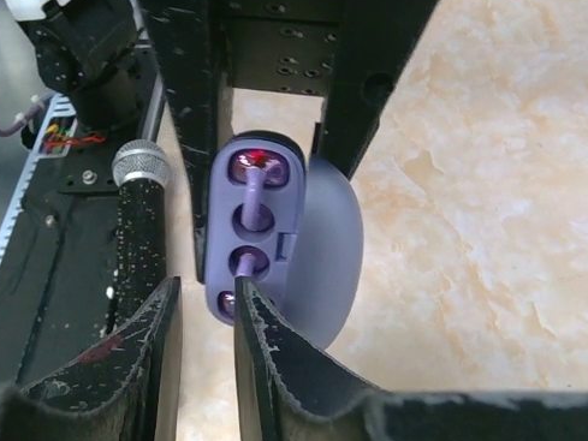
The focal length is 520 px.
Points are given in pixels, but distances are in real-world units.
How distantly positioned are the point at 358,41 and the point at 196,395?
0.30m

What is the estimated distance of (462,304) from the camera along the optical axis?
38.7 cm

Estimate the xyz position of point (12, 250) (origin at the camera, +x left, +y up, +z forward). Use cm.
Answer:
(25.1, -2.7, 43.4)

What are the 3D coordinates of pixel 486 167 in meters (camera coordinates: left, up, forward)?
(-0.155, 0.043, 0.450)

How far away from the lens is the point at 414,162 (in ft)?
1.50

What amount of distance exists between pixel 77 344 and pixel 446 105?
1.245 ft

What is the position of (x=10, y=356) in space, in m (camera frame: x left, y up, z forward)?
(0.222, -0.107, 0.381)

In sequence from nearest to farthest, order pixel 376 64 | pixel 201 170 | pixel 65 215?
1. pixel 376 64
2. pixel 201 170
3. pixel 65 215

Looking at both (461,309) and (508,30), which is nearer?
(461,309)

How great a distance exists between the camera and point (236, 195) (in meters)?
0.15

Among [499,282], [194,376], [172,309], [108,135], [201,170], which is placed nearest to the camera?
[172,309]

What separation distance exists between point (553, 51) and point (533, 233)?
0.21 m

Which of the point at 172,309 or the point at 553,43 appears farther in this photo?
the point at 553,43

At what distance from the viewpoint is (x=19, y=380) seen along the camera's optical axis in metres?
0.37

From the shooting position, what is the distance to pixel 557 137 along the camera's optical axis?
0.46m

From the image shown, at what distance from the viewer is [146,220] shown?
0.41 metres

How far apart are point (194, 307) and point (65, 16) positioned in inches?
9.71

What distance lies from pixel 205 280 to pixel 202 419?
22.9 cm

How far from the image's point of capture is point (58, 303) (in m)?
0.41

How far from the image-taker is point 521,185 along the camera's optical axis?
43.7 centimetres

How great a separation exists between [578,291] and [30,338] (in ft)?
1.33

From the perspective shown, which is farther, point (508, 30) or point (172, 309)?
point (508, 30)

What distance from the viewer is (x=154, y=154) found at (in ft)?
1.42
